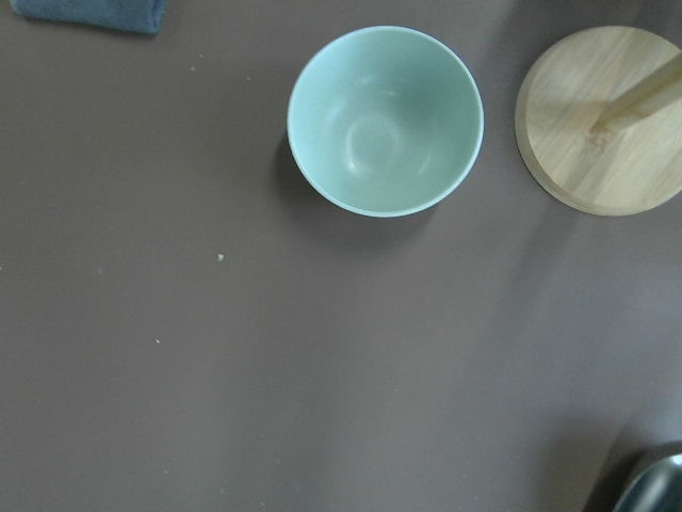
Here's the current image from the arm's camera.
Taking 800 mm as the threshold, is pixel <461, 172> beyond it from the camera?
A. No
B. Yes
A
Estimate the camera's range to pixel <125, 482>.
A. 762 mm
B. 1075 mm
C. 383 mm
D. 540 mm
C
Give me the range from the camera to pixel <466, 363>.
A. 204 mm
B. 382 mm
B
From pixel <466, 363>, how far is pixel <3, 168>?
A. 1296 mm
B. 226 mm
C. 405 mm
D. 724 mm
C
Checking: how far is pixel <259, 16> from my camera right now?
A. 645 mm
B. 403 mm
B
Estimate depth: pixel <3, 168>.
A. 402 mm
B. 839 mm
A
Determine whether pixel <171, 65> is located at a distance greater than 700 mm from the camera.
A. Yes
B. No
B
Report the depth value at pixel <55, 427>.
A. 678 mm
B. 387 mm
B
